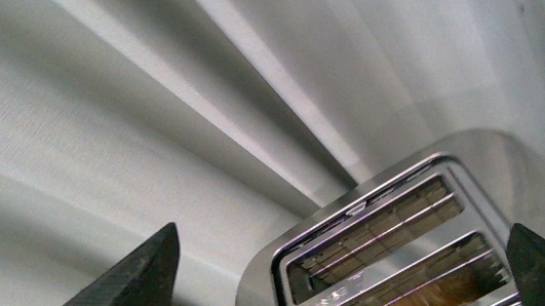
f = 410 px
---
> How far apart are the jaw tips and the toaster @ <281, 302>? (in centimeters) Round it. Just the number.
22
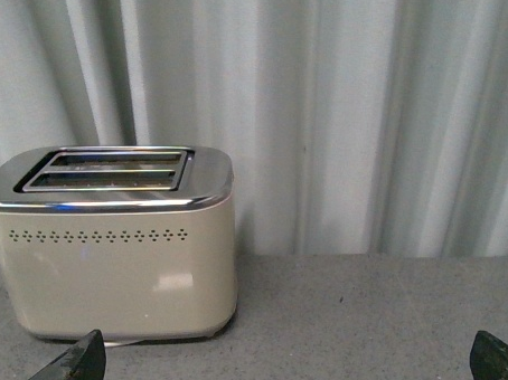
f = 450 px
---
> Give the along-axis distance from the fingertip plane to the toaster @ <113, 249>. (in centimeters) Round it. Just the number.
29
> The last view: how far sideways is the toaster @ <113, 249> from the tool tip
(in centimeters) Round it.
left: 13
